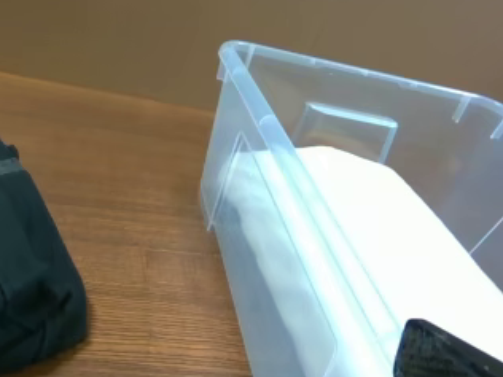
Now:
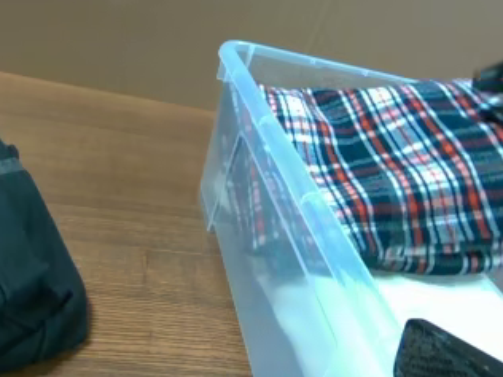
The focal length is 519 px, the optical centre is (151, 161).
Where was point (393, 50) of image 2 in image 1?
[392, 50]
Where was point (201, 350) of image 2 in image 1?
[201, 350]
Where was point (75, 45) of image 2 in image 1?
[74, 45]
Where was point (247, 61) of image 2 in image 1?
[247, 61]
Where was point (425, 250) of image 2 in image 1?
moved
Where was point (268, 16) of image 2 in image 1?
[267, 17]
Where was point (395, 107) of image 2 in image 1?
moved
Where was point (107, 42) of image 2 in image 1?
[106, 42]
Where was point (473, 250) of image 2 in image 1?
moved
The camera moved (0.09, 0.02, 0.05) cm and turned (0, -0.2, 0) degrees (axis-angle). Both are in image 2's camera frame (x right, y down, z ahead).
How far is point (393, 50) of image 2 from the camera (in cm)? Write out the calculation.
Same point in image 1: (392, 50)
Lens distortion: small
Corrected for the turn = (392, 50) rotated by (0, 0.2, 0) degrees = (394, 50)
Parallax in x = 394 - 393 = 1 px, too small to triangulate
Estimated depth ~ 61.9 cm
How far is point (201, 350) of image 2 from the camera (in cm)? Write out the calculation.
Same point in image 1: (201, 350)
Lens distortion: small
Corrected for the turn = (201, 350) rotated by (0, 0.2, 0) degrees = (203, 350)
Parallax in x = 203 - 201 = 2 px, too small to triangulate
Estimated depth ~ 31.9 cm
